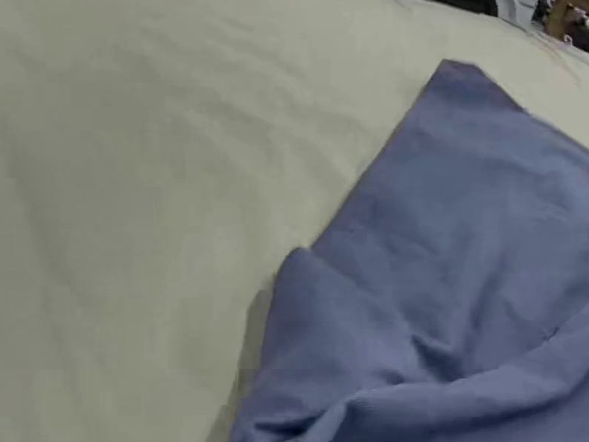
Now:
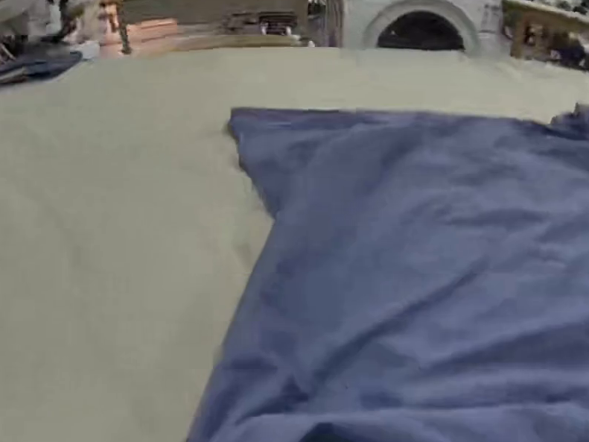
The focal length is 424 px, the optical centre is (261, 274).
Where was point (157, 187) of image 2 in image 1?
[164, 144]
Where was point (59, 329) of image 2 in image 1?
[9, 398]
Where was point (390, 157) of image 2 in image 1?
[477, 150]
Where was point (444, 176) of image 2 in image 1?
[539, 190]
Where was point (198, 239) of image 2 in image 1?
[230, 247]
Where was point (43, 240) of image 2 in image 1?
out of view
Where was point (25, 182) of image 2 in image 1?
out of view
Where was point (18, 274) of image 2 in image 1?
out of view
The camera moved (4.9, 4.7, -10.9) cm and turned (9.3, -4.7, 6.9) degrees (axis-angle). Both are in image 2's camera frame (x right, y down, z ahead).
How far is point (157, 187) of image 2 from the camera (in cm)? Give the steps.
In image 1: (164, 144)
Lens distortion: too large to triangulate
Estimated depth: about 37.5 cm
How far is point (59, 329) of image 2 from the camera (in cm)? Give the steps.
In image 1: (9, 398)
Lens distortion: too large to triangulate
Estimated depth: about 24.8 cm
